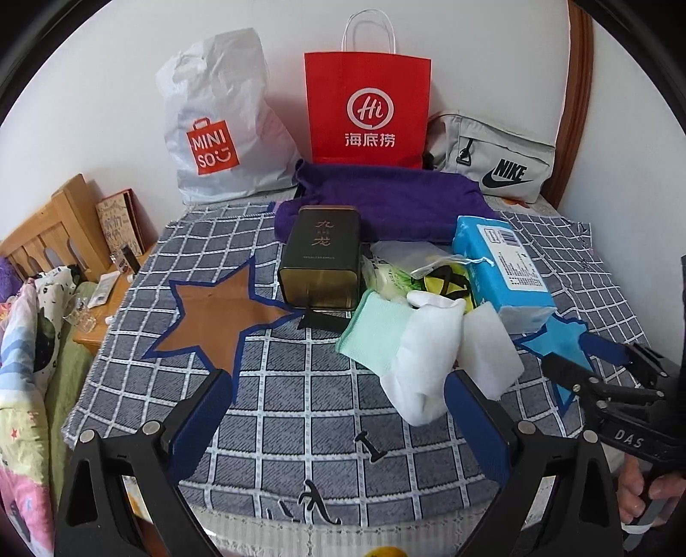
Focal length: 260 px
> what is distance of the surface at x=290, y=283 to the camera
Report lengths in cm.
The depth of the surface at x=290, y=283 is 26.6 centimetres.
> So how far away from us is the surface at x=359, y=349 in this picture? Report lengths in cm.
The surface at x=359, y=349 is at a depth of 24.3 centimetres.
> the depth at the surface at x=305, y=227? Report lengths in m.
Seen from the camera, the surface at x=305, y=227 lies at a depth of 0.289 metres.
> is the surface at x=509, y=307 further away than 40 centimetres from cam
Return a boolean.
False
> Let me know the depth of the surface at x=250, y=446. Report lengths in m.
The range from the camera to the surface at x=250, y=446 is 0.192 metres.
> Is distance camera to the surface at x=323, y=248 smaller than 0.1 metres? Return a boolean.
False
